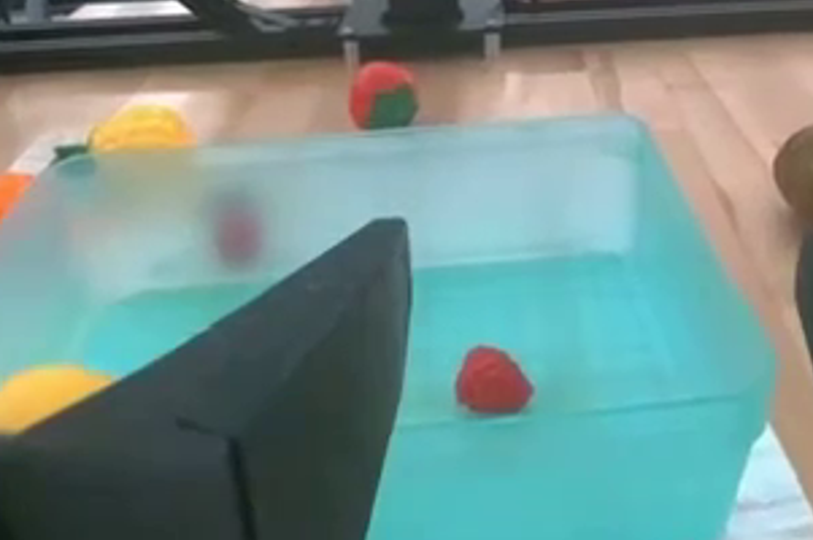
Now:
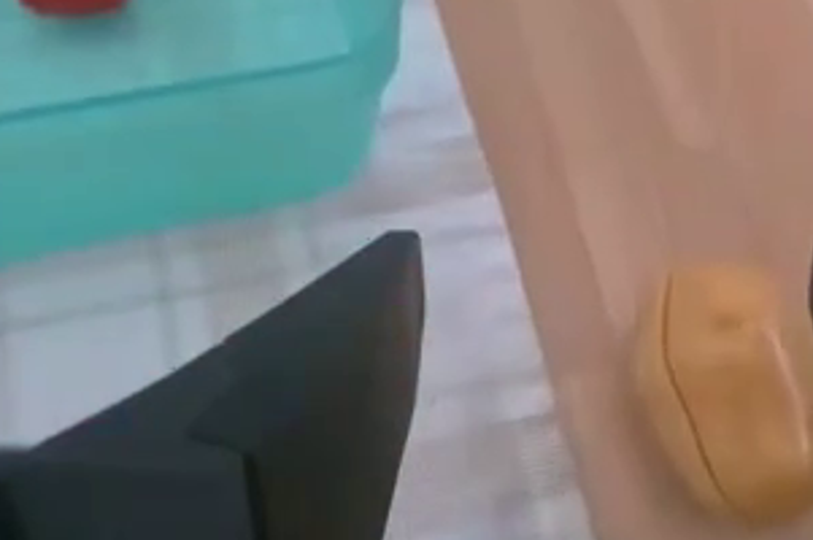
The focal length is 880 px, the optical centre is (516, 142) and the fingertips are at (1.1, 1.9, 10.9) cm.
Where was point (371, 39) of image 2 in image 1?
[747, 387]
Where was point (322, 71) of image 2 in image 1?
[707, 406]
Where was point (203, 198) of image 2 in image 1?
out of view
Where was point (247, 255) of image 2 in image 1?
out of view
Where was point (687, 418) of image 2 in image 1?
out of view
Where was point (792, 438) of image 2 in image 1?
out of view
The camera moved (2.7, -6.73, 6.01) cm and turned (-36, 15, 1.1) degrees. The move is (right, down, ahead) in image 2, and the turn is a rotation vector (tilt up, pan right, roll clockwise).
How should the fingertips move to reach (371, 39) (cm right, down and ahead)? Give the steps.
Match in image 1: (747, 387)
Lens distortion: small
Without the rotation = (747, 387) rotated by (36, -15, -1.1) degrees = (506, -190)
Shift in y = -190 − 39 = -229 px
Pixels from centre = -190 − 142 = -332 px
Depth = (focal length × move down − pixels from centre × move ahead) / shift = (880 × (-6.73) − (-332) × 6.01) / (-229) = (-5922.4 − (-1995.32)) / (-229) = -3927.08 / (-229) = 17.1 cm
Right of the camera = (x − centre x) × depth / focal length = (371 − 516) × 17.1 / 880 = -2.8 cm
Down from the camera = (y − centre y) × depth / focal length = (39 − 142) × 17.1 / 880 = -2.0 cm
Offset = (right, down, depth) − fingertips = (-2.8, -2.0, 17.1) − (1.1, 1.9, 10.9) = (-3.9, -3.9, 6.2) cm
Would closing now pinch that exact spot? no
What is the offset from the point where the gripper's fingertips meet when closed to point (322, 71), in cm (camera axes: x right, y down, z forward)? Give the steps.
Match in image 1: (707, 406)
Lens distortion: small
Without the rotation = (707, 406) rotated by (36, -15, -1.1) degrees = (467, -171)
Shift in y = -171 − 71 = -242 px
Pixels from centre = -171 − 142 = -313 px
Depth = (focal length × move down − pixels from centre × move ahead) / shift = (880 × (-6.73) − (-313) × 6.01) / (-242) = (-5922.4 − (-1881.13)) / (-242) = -4041.27 / (-242) = 16.7 cm
Right of the camera = (x − centre x) × depth / focal length = (322 − 516) × 16.7 / 880 = -3.7 cm
Down from the camera = (y − centre y) × depth / focal length = (71 − 142) × 16.7 / 880 = -1.3 cm
Offset = (right, down, depth) − fingertips = (-3.7, -1.3, 16.7) − (1.1, 1.9, 10.9) = (-4.8, -3.2, 5.8) cm
Would closing now pinch that exact spot? no
